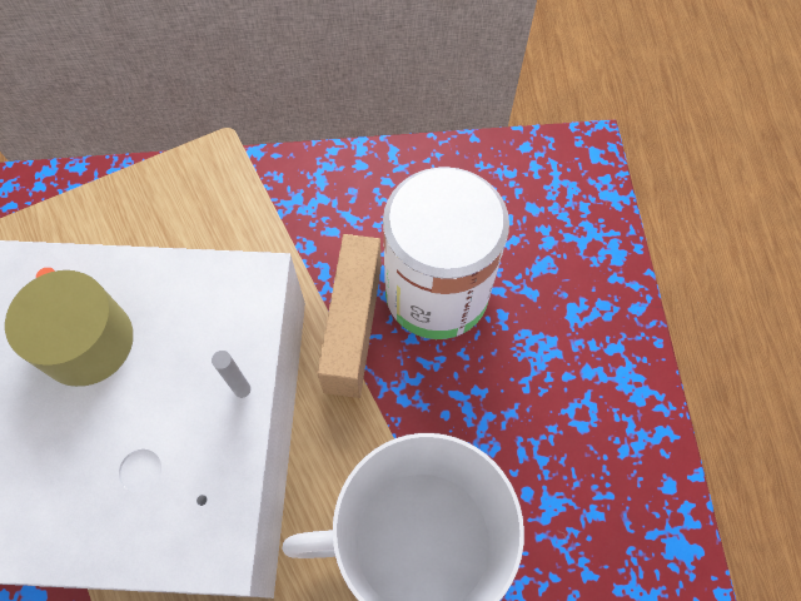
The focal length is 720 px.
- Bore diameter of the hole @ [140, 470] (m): 0.023 meters
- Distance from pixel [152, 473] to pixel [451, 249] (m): 0.206 meters
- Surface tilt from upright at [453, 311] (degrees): 0°
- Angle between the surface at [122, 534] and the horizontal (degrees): 0°
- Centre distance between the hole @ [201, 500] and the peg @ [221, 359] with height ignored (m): 0.063 meters
